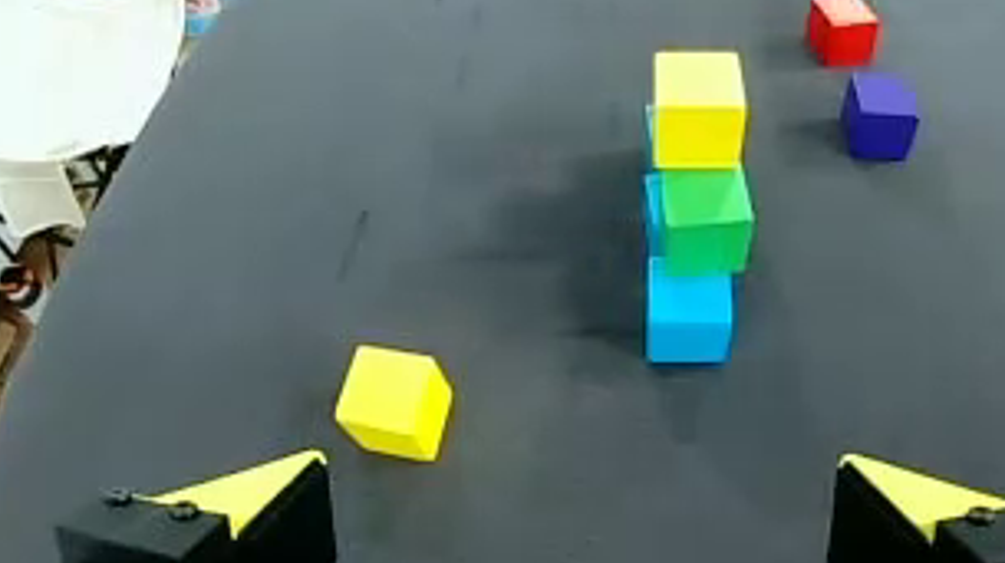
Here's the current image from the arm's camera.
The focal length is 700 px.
In the picture, would the yellow cube @ (397, 393) be moved right or left to get to the red cube @ (845, 24)? Return JSON.
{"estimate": "right"}

Is the green cube @ (703, 199) narrow enough relative to a 2 cm gripper opening? Return JSON.
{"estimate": false}

left or right: which way does the yellow cube @ (397, 393) go to reach the green cube @ (703, 199)? Return JSON.
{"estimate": "right"}

For the yellow cube @ (397, 393) to reach the red cube @ (845, 24), which depth direction relative to the camera is needed: farther or closer? Return JSON.
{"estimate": "farther"}

The red cube @ (845, 24) is fixed in place; which horizontal direction should the blue cube @ (690, 304) be shifted to reach it? Return JSON.
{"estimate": "right"}

The purple cube @ (881, 113): which way does the blue cube @ (690, 304) have to move to get there, right or left? Return JSON.
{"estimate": "right"}

Does the blue cube @ (690, 304) span less than 5 cm in width? Return JSON.
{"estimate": true}

